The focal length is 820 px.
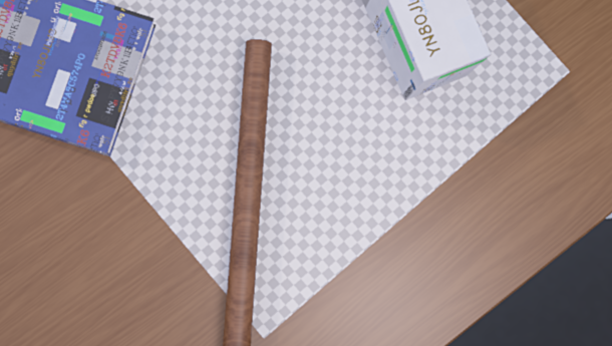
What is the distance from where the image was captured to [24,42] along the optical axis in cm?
74.0

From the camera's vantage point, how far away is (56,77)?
0.74 meters

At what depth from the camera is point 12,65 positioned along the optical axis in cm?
73.6

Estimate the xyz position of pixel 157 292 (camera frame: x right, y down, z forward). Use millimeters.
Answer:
(-135, 109, 744)

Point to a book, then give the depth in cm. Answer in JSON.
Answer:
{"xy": [30, 54], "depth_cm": 73.9}

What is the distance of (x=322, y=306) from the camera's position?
2.477ft

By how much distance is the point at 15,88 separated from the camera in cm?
73.4

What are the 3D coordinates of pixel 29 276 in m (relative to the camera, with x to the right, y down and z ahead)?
(-0.250, 0.093, 0.736)

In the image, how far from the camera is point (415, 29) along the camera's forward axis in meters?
0.71

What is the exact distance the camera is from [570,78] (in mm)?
803

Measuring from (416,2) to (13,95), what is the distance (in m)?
0.37

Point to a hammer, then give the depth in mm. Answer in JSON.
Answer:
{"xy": [242, 266], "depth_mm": 728}

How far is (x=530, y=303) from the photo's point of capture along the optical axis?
122.3cm

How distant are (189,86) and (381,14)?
19.0cm

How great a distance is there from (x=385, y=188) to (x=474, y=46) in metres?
0.15

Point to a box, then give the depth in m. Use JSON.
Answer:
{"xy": [420, 14], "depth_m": 0.713}
